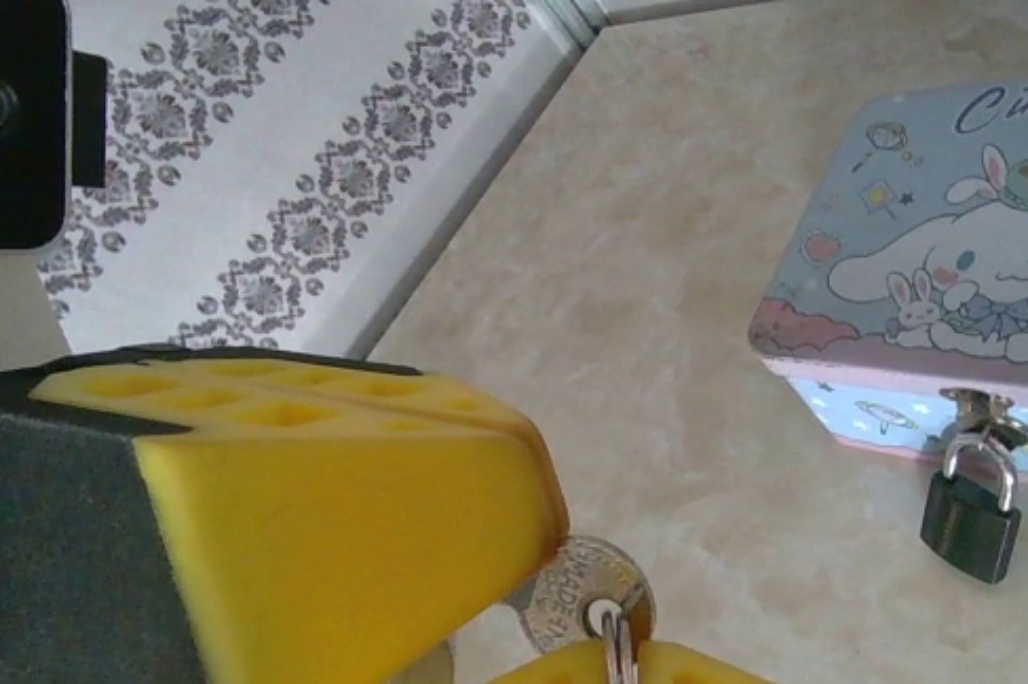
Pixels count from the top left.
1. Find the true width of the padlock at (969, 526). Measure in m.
I'd estimate 0.030 meters.
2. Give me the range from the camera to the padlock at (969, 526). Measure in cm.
The camera is 27.9 centimeters from the padlock at (969, 526).
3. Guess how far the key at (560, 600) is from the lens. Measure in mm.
I'd say 96 millimeters.
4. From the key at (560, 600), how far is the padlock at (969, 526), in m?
It's about 0.224 meters.
